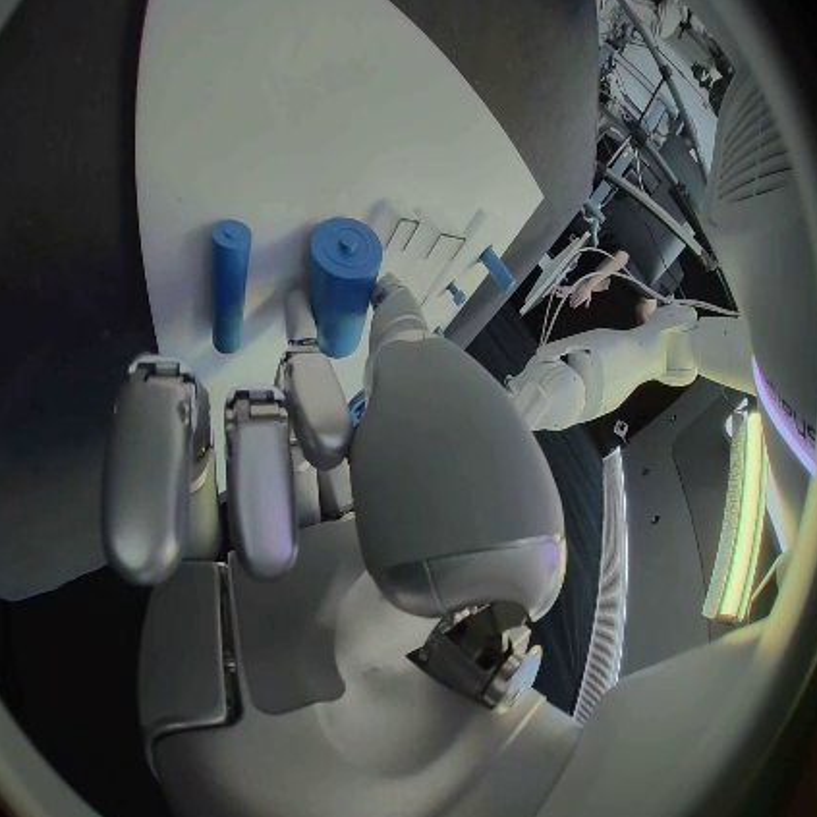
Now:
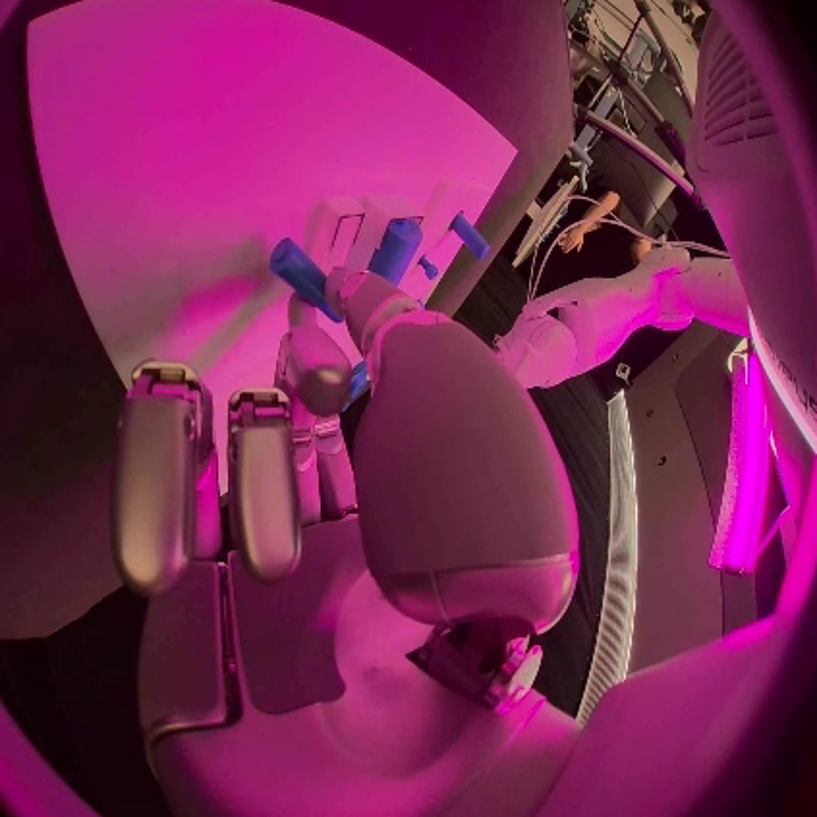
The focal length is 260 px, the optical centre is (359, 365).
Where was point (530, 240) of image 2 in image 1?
[538, 290]
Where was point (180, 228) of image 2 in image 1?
[256, 181]
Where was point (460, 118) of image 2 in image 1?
[503, 154]
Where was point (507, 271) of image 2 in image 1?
[513, 318]
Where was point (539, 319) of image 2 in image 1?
[552, 363]
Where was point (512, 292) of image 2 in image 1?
[517, 340]
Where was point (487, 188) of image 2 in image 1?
[513, 228]
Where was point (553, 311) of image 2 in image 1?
[565, 357]
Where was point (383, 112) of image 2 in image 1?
[446, 132]
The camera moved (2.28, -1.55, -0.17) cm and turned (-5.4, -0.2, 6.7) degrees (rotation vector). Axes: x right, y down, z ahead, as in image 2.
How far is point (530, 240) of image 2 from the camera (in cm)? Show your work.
Match in image 1: (538, 290)
Lens distortion: too large to triangulate
Depth ≈ 143.6 cm
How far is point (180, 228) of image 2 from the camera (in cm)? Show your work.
Match in image 1: (256, 181)
Lens distortion: too large to triangulate
Depth ≈ 7.8 cm
